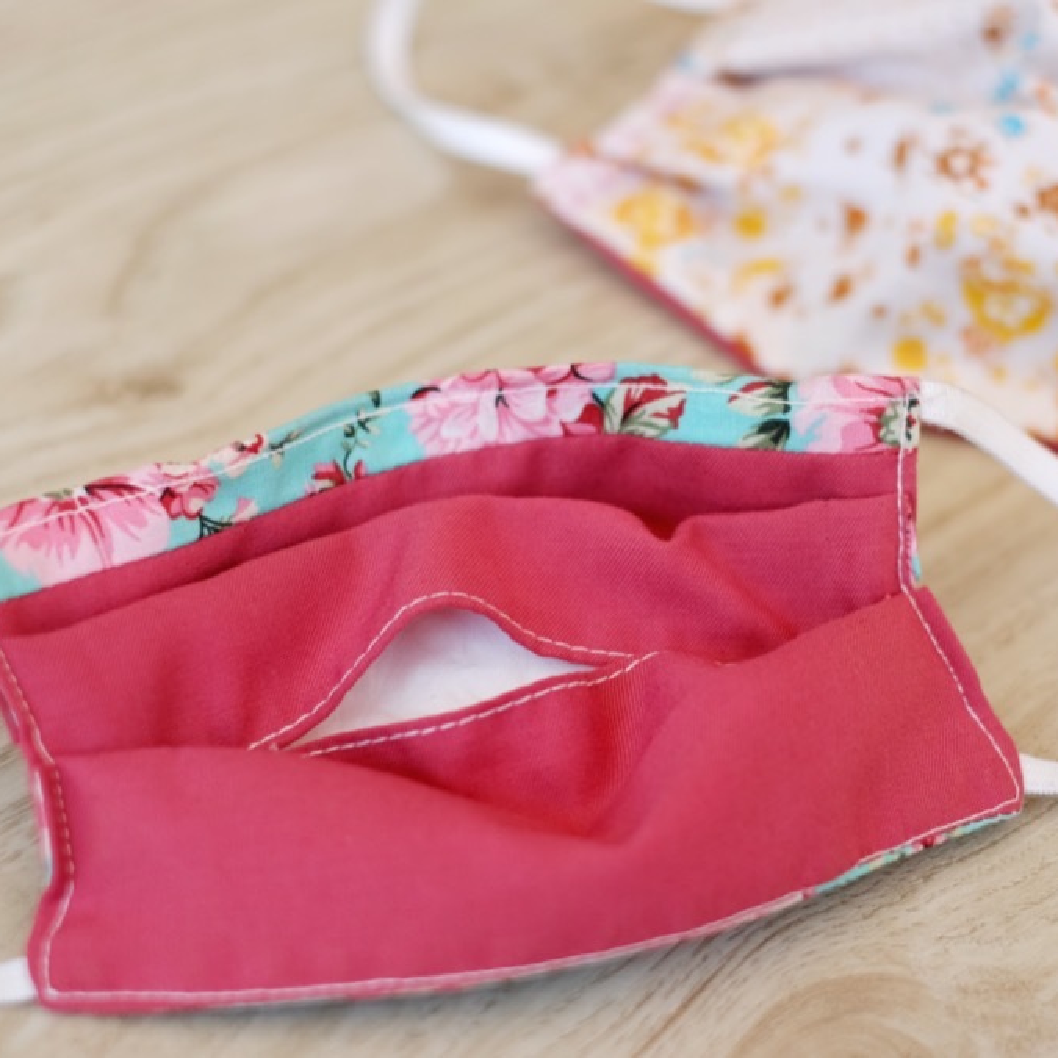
How long is the pink fabric panel at (506,792) from one end to the other? A rough figure will do.
Answer:
159 millimetres
What's the distance from my viewpoint to the pink fabric panel at (506,792)? A rough figure will do.
Answer:
391 millimetres
How far is the pink fabric panel at (506,792) to the teal floral trim fabric at (390,446)? A rough figure will do.
Answer:
67 millimetres
